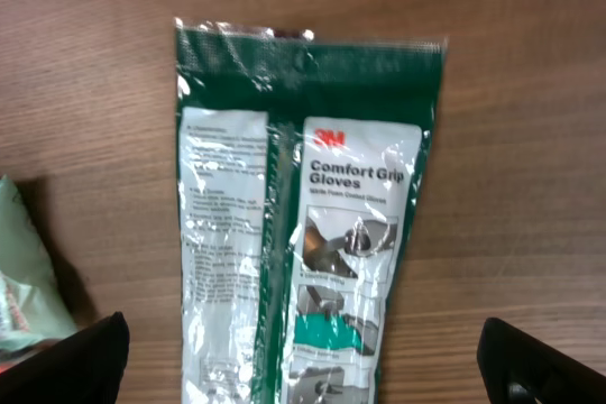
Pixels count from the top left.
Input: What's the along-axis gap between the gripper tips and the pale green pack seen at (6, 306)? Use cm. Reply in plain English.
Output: The axial distance from the jaws to the pale green pack seen at (6, 306) is 10.4 centimetres.
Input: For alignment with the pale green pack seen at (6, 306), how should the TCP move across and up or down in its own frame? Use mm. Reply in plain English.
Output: The alignment correction needed for the pale green pack seen at (6, 306) in the gripper frame is 186 millimetres to the left and 83 millimetres down.
